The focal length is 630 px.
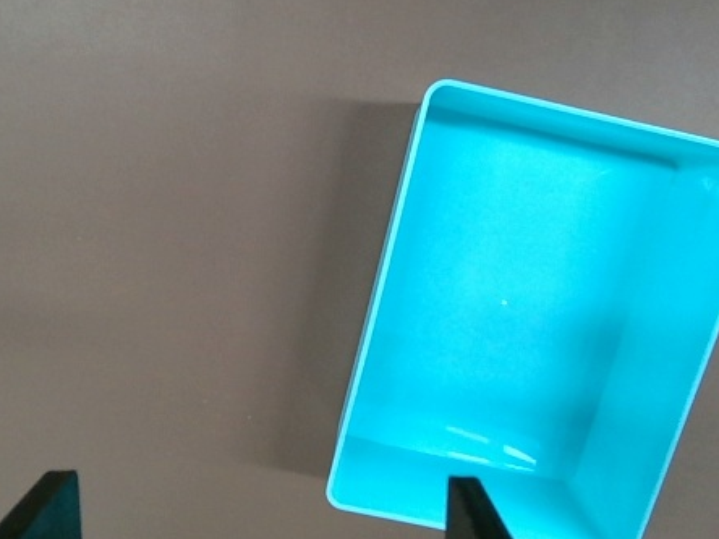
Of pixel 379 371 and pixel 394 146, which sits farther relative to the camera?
pixel 379 371

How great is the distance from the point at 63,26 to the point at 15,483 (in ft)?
1.369

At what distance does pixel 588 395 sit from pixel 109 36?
50.6 cm

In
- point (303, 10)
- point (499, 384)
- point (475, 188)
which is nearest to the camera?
point (303, 10)

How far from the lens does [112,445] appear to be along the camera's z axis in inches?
22.17

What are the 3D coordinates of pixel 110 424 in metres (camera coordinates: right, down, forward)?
(-0.228, 0.143, 0.559)

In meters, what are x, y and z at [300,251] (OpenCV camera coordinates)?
(-0.051, -0.015, 0.531)

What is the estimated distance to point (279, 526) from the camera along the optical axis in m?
0.586

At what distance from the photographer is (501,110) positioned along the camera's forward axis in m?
0.457

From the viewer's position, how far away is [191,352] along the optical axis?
0.547 meters

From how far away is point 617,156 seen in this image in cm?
52.1

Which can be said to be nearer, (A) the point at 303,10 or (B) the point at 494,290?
(A) the point at 303,10

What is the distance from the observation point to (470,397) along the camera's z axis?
22.12 inches

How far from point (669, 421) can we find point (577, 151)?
21.6cm

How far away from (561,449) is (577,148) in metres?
0.265

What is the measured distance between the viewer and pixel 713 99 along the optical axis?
51.8 cm

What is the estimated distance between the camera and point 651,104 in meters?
0.518

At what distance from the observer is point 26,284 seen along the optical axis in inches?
20.80

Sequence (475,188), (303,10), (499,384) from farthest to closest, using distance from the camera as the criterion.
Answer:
(499,384)
(475,188)
(303,10)

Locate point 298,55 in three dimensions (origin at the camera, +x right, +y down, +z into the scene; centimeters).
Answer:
(-4.9, -17.2, 49.8)

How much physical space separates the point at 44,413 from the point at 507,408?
0.419 meters

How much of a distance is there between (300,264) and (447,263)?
0.124 meters
